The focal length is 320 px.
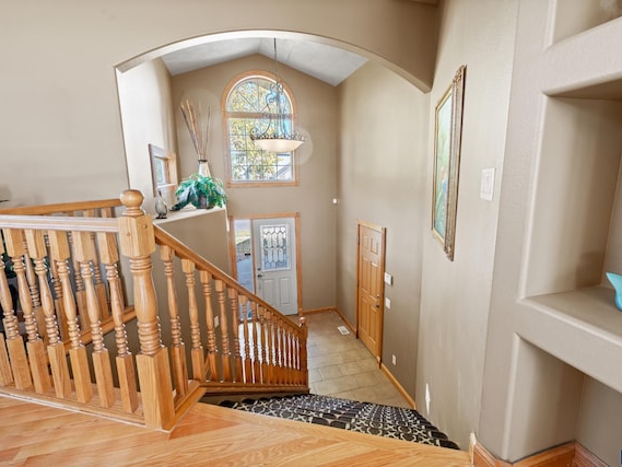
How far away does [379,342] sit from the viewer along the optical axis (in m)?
4.69

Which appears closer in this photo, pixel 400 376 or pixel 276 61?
pixel 400 376

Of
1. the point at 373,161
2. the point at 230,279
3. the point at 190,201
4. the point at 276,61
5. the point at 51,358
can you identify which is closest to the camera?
the point at 51,358

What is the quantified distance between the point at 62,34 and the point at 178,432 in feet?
9.07

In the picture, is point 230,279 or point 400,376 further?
point 400,376

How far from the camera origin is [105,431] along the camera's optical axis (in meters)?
1.38

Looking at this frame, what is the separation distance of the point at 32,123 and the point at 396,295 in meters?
3.98

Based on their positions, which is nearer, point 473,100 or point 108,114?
point 473,100

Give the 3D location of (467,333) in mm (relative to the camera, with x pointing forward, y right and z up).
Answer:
(1766, 878, -557)

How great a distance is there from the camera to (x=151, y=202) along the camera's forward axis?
3545 millimetres

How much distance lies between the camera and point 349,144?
221 inches

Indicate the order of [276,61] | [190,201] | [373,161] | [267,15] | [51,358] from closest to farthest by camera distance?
[51,358] → [267,15] → [190,201] → [373,161] → [276,61]

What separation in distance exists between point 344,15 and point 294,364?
10.5 feet

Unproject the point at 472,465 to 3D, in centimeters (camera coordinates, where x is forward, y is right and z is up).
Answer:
(110, 57, -81)

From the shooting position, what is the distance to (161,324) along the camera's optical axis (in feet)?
9.30

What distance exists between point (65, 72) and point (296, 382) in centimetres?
329

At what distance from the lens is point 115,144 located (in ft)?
8.42

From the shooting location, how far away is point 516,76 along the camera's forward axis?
2.72ft

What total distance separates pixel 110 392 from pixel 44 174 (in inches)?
75.8

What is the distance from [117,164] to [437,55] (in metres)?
2.72

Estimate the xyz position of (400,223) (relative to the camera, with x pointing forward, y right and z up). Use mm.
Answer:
(3967, 1126, 122)

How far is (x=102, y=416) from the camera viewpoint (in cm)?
146

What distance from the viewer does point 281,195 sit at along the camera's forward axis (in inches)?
245
